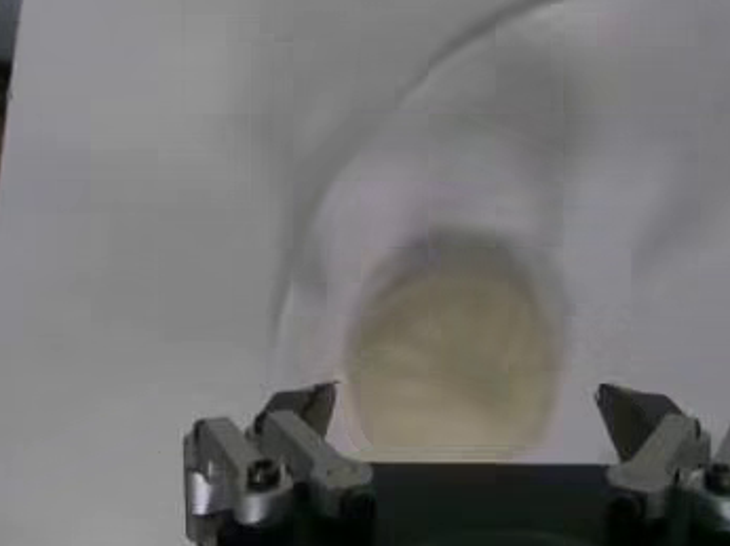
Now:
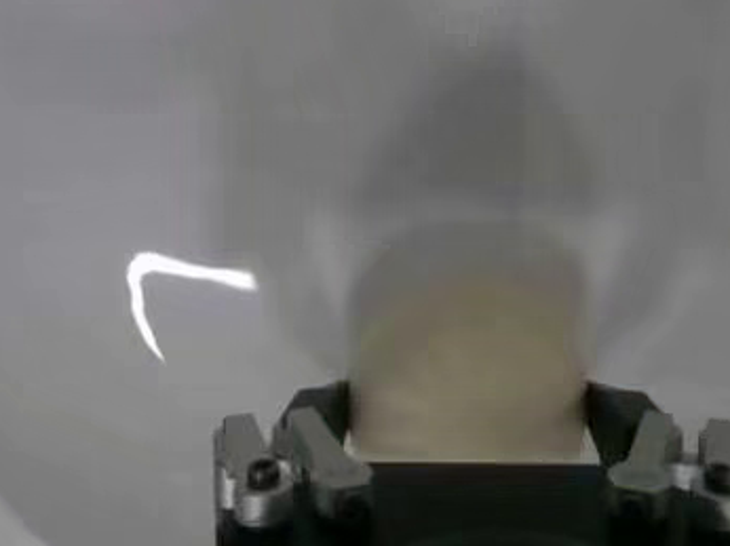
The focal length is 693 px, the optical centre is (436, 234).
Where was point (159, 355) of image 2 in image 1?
hidden
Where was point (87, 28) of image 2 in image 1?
[452, 245]
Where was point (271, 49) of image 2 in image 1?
[579, 276]
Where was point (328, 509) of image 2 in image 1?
on the gripper
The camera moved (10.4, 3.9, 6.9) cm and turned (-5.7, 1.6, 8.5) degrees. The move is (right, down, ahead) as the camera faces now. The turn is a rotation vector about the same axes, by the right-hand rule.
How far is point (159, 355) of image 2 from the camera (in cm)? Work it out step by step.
In image 1: hidden, so can't triangulate
Estimated depth: about 23.0 cm
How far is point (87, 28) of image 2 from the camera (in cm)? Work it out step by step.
In image 1: (452, 245)
Lens distortion: small
Without the rotation = (452, 245) rotated by (5.7, -1.6, -8.5) degrees = (429, 175)
Parallax in x = 429 - 87 = 342 px
Pixels from centre = 429 - 436 = -7 px
Depth = (focal length * move right - pixels from centre * move ahead) / parallax = (693 * 10.4 - (-7) * 6.9) / 342 = (7207.2 - (-48.3)) / 342 = 7255.5 / 342 = 21.2 cm
